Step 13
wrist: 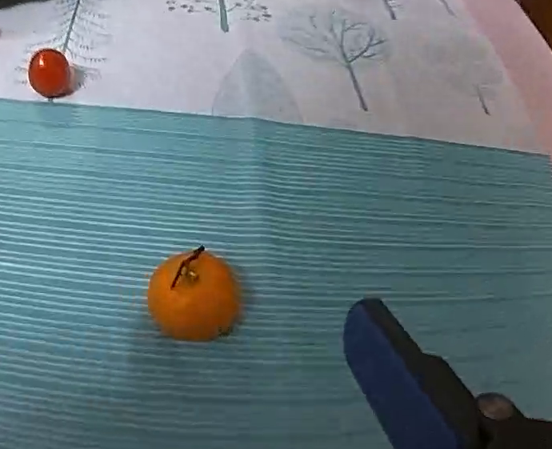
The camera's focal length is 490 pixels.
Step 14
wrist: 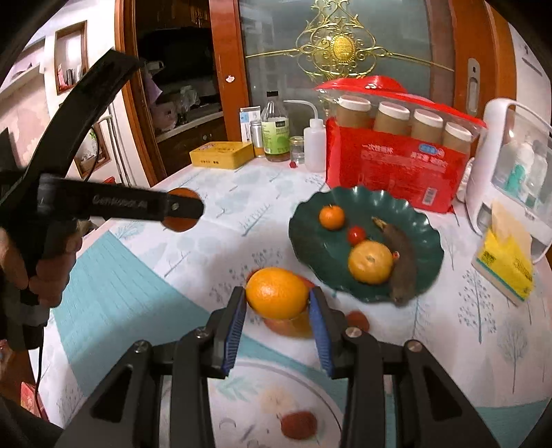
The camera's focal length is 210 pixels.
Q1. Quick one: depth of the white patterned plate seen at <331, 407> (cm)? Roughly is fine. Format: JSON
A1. {"estimate_cm": 15}

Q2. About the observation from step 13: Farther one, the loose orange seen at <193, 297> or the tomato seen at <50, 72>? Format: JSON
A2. {"estimate": "tomato"}

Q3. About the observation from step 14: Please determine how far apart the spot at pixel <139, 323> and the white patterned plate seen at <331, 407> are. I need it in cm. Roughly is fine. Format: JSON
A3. {"estimate_cm": 25}

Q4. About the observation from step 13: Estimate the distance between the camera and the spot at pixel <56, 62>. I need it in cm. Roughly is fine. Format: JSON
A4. {"estimate_cm": 26}

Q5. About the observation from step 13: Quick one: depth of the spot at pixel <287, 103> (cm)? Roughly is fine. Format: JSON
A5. {"estimate_cm": 32}

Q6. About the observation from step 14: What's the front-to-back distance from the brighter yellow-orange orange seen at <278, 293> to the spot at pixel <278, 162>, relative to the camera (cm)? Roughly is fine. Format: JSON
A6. {"estimate_cm": 46}

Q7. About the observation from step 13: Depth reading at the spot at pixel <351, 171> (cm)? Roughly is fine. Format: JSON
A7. {"estimate_cm": 30}

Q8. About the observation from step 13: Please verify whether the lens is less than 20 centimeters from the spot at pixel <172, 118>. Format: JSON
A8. {"estimate": false}

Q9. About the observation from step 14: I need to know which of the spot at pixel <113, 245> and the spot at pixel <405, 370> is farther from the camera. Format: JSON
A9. {"estimate": "spot at pixel <113, 245>"}

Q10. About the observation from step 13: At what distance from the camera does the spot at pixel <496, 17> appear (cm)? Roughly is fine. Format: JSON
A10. {"estimate_cm": 48}

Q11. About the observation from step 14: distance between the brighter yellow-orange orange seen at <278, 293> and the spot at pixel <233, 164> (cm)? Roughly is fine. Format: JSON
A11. {"estimate_cm": 50}

